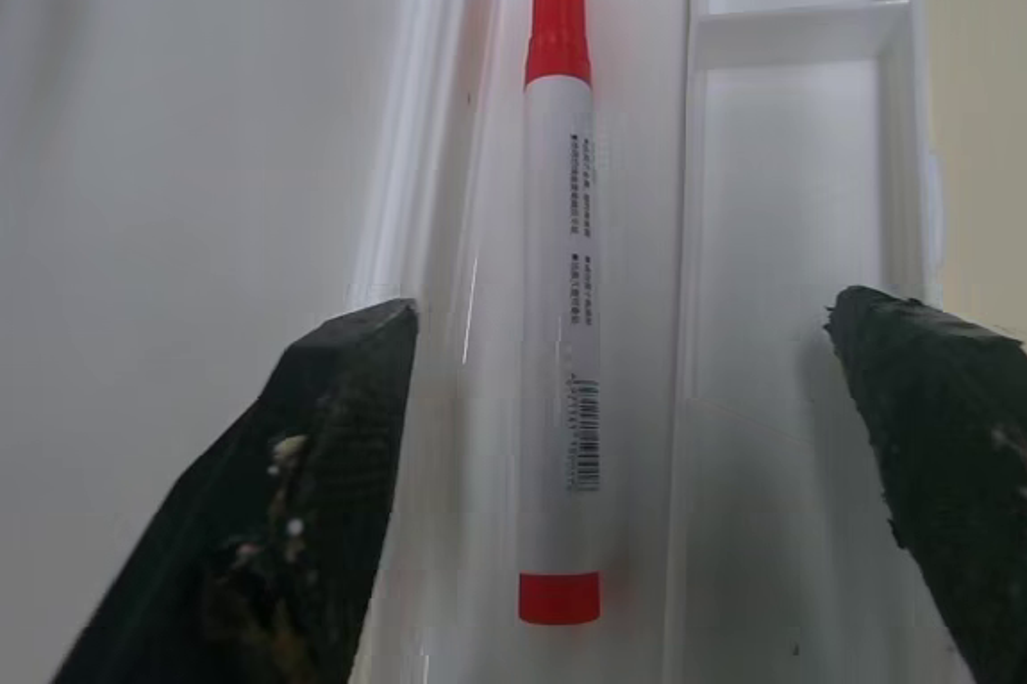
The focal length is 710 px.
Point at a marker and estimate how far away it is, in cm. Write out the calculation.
Location: (561, 483)
Opposite edges: (525, 285), (597, 286)
Apparent size = sqrt((597 - 525)^2 + (286 - 285)^2) = 72 px
True size: about 1.3 cm
Distance = focal length * true size / apparent size = 710 * 1.3 / 72 = 12.8 cm
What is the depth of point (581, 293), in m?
0.13
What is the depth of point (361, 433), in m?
0.08
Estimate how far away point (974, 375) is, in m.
0.07
